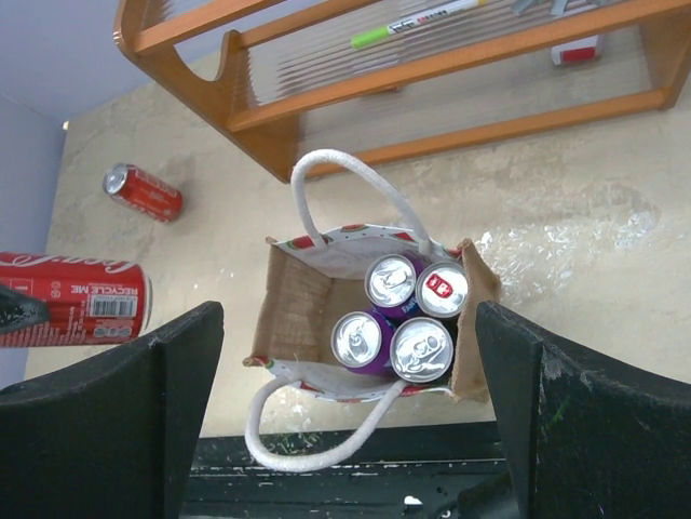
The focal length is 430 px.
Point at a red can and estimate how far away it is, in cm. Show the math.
Location: (58, 300)
Opposite edges: (75, 257), (75, 344)
Span in the image = 344 - 257 = 87 px
Actual span ≈ 6.2 cm
Distance = focal length * actual span / span in the image = 430 * 6.2 / 87 = 30.6 cm
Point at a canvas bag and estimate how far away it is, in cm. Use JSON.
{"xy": [317, 269], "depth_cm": 51.9}
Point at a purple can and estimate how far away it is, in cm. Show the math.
Location: (361, 335)
Opposite edges: (360, 373), (364, 311)
Span in the image = sqrt((364 - 360)^2 + (373 - 311)^2) = 62 px
Actual span ≈ 6.0 cm
Distance = focal length * actual span / span in the image = 430 * 6.0 / 62 = 41.6 cm
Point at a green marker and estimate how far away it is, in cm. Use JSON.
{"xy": [373, 37], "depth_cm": 44.7}
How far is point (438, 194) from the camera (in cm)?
54.7
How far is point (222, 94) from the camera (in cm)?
50.6
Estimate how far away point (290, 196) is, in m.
0.64
